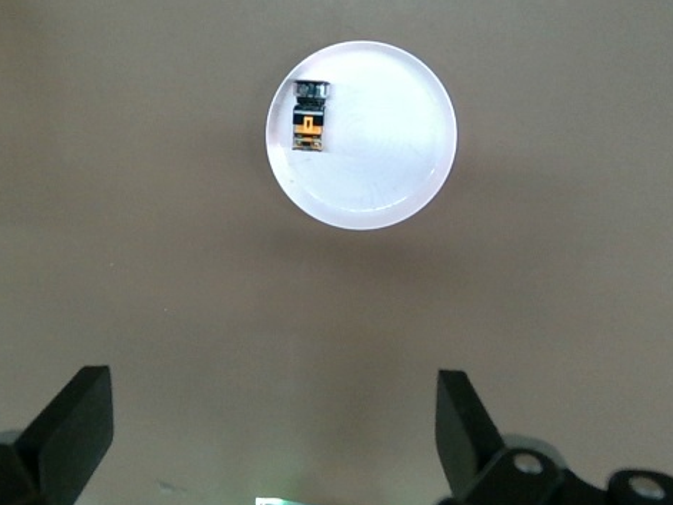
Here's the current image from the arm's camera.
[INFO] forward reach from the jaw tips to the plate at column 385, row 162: 0.393 meters
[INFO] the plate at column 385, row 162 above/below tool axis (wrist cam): up by 0.035 meters
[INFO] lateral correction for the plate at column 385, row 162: right
